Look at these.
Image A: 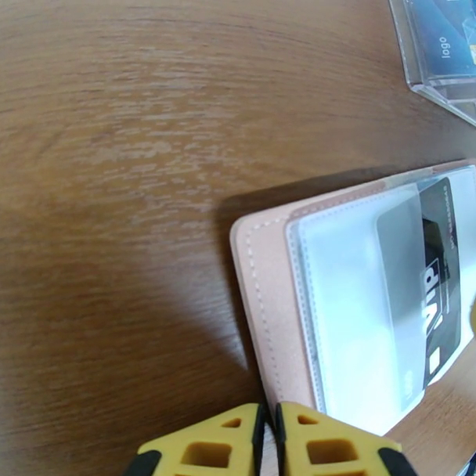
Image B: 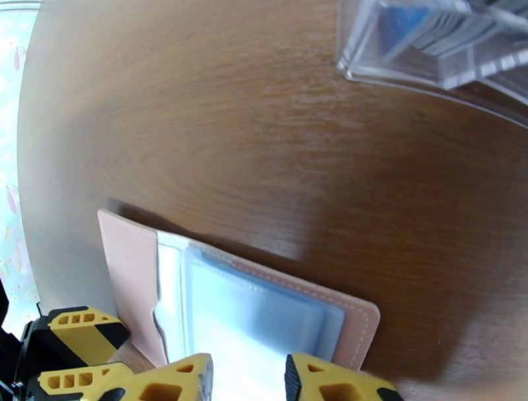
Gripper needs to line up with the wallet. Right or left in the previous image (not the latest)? right
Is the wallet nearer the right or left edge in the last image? left
